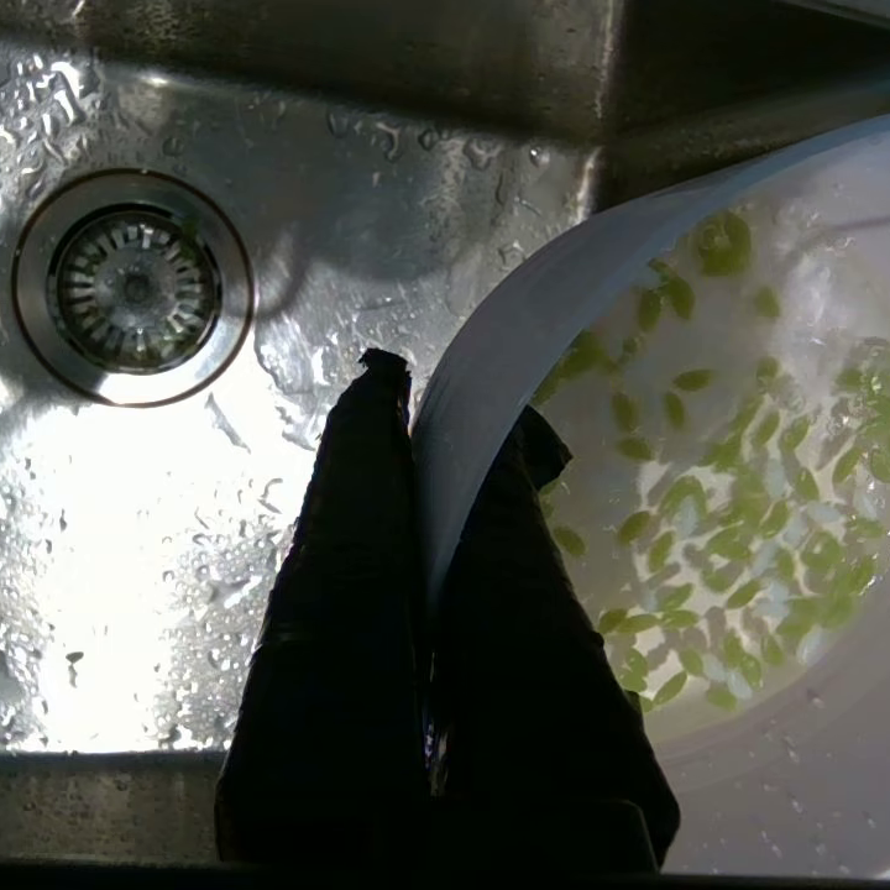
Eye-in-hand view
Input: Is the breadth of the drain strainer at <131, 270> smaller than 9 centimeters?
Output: Nope.
